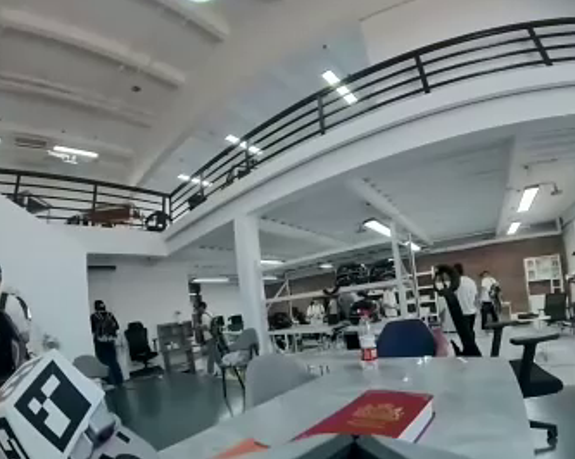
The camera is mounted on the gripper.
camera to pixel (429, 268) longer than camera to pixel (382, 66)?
Yes.
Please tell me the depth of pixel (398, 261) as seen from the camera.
Approx. 2.27 m.
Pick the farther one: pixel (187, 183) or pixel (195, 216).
Pixel (187, 183).
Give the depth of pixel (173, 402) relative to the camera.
Approx. 3.04 m.
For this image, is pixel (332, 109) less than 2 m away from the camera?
No.
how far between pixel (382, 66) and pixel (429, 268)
Approx. 4.37 m.
